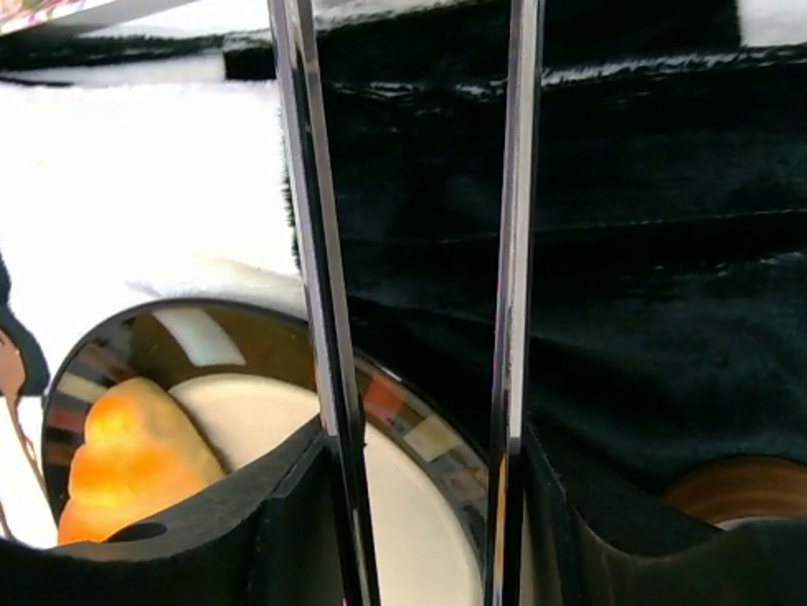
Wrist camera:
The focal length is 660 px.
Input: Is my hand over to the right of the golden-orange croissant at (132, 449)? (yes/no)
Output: yes
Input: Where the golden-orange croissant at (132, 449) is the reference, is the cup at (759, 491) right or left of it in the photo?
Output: right
